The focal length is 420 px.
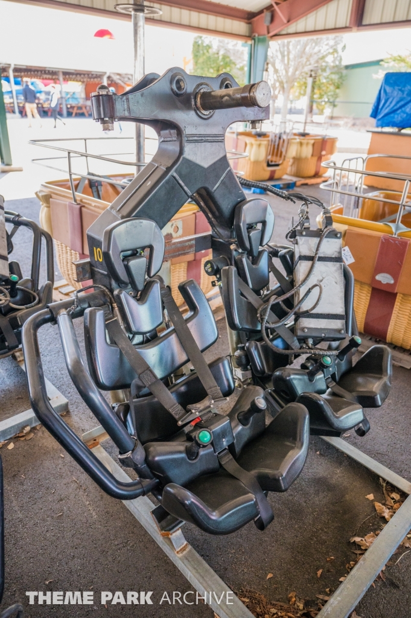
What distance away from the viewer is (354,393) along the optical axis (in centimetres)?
182

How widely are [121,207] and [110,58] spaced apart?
12728 mm

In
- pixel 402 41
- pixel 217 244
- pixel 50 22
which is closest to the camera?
pixel 217 244

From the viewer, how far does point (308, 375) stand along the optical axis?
181 centimetres

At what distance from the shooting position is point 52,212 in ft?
11.2

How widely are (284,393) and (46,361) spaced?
1.79 m

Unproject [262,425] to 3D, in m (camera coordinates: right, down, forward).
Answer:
(0.21, 0.44, 1.56)

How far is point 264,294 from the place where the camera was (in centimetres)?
206

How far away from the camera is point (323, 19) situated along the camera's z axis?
904cm

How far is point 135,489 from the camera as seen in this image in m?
1.21

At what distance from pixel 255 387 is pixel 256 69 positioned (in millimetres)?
10764

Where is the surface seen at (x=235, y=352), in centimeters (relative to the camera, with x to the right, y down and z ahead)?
(16, 24, 227)

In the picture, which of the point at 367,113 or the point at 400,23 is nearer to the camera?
the point at 400,23

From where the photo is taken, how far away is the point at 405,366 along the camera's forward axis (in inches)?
113

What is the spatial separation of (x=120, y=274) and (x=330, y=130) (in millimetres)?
20657

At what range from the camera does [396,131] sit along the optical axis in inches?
347

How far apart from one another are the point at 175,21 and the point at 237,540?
9.81 m

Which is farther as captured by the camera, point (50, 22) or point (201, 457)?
point (50, 22)

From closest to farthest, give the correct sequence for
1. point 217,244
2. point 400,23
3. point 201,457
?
point 201,457, point 217,244, point 400,23

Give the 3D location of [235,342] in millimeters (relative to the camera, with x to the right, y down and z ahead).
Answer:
(160, 177, 2199)

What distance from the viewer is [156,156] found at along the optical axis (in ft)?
5.31

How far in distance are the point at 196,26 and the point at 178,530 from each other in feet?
33.3
